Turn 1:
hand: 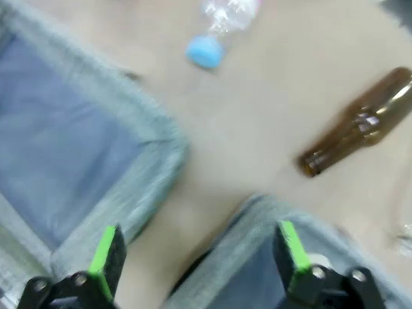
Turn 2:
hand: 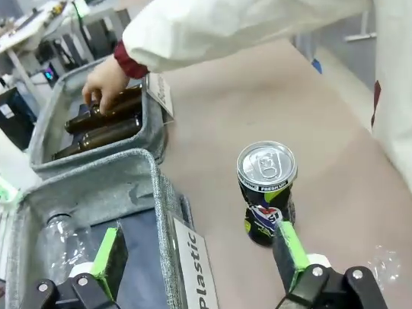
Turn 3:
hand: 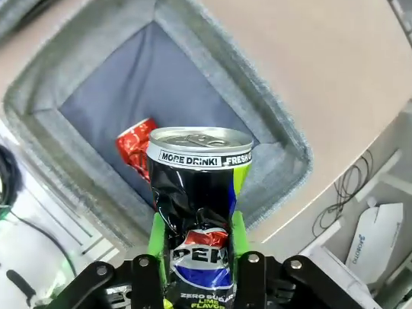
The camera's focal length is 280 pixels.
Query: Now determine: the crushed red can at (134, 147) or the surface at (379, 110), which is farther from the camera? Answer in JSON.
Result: {"result": "surface at (379, 110)"}
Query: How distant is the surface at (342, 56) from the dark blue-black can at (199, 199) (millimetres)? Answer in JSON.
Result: {"result_mm": 344}
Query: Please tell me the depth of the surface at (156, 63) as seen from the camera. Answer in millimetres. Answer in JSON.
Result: {"result_mm": 315}
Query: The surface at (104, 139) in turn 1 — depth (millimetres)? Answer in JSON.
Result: {"result_mm": 265}
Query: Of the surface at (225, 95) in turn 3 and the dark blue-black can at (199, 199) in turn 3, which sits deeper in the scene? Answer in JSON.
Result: {"result": "surface at (225, 95) in turn 3"}
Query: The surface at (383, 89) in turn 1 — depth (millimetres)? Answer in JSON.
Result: {"result_mm": 256}
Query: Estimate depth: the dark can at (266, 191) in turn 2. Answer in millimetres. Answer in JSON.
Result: {"result_mm": 235}
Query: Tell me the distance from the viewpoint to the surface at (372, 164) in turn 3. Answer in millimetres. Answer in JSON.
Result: {"result_mm": 1177}
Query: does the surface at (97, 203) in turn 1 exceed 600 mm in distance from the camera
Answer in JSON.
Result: {"result": false}
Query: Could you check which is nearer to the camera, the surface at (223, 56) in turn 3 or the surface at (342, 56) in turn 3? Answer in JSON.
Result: {"result": "surface at (223, 56) in turn 3"}
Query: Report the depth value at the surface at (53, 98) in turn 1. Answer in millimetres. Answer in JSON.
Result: {"result_mm": 263}
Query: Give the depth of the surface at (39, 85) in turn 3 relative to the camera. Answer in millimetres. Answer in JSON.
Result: {"result_mm": 273}
